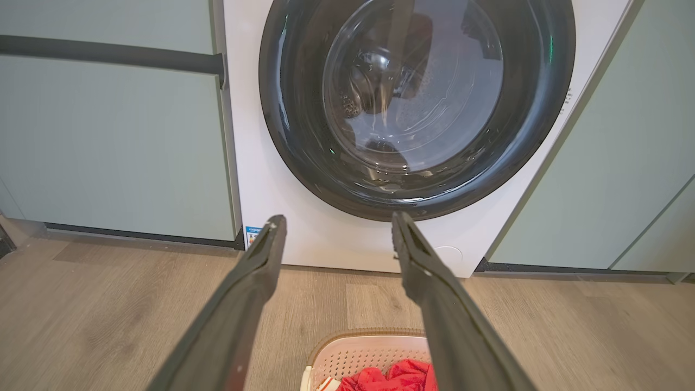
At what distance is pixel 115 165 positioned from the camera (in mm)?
520

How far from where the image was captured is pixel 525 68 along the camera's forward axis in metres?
0.412

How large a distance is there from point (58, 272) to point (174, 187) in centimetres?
39.3

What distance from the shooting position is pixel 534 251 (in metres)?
0.701

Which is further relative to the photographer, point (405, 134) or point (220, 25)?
point (405, 134)

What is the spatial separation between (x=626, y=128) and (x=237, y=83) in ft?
2.476

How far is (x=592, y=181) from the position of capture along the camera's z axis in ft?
1.912

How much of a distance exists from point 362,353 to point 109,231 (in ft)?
2.154

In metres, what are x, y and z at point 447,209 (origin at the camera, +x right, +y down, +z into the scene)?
(0.203, 0.044, 0.531)

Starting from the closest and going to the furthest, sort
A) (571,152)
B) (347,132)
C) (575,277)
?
(347,132), (571,152), (575,277)

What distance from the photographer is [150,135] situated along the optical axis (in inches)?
19.01

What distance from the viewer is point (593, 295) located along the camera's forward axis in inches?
31.01

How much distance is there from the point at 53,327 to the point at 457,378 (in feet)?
2.638

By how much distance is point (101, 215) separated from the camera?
595mm

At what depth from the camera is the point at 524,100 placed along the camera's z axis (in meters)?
0.435

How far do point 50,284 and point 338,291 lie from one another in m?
0.672

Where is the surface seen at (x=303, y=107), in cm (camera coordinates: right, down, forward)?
(-7.0, -13.3, 44.3)

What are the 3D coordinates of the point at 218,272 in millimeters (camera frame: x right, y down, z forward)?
(-322, 214, 669)

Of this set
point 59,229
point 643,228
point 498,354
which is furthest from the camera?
point 643,228

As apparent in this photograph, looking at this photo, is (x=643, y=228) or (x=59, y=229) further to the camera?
(x=643, y=228)

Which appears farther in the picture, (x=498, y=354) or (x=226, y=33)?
(x=226, y=33)

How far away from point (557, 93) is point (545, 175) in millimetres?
213

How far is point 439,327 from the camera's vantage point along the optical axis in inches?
2.51
